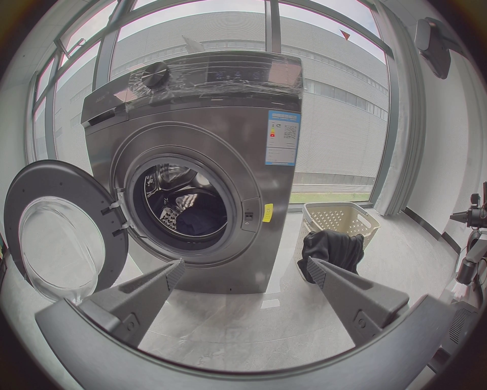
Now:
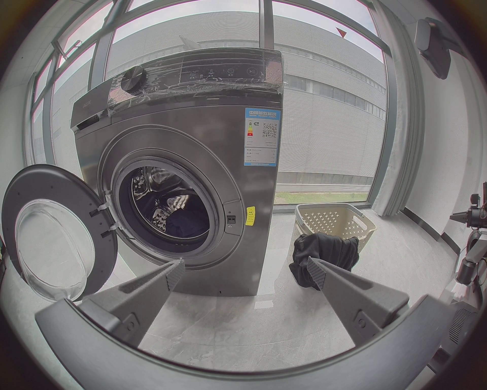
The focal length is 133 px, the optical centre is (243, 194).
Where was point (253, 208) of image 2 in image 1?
[270, 205]
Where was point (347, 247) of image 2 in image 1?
[353, 244]
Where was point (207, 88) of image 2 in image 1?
[233, 89]
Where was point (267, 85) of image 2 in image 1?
[289, 90]
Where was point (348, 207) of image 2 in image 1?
[352, 205]
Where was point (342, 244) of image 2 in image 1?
[349, 241]
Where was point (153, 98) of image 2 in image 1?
[178, 95]
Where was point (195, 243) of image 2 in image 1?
[208, 241]
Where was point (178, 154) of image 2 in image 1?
[200, 152]
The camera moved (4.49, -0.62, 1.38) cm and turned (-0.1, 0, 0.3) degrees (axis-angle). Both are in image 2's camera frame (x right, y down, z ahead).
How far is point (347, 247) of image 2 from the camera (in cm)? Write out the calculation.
Same point in image 1: (353, 244)
Lens distortion: too large to triangulate
Estimated depth ≈ 41.9 cm
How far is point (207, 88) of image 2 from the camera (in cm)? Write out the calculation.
Same point in image 1: (233, 89)
Lens distortion: too large to triangulate
Estimated depth ≈ 19.1 cm
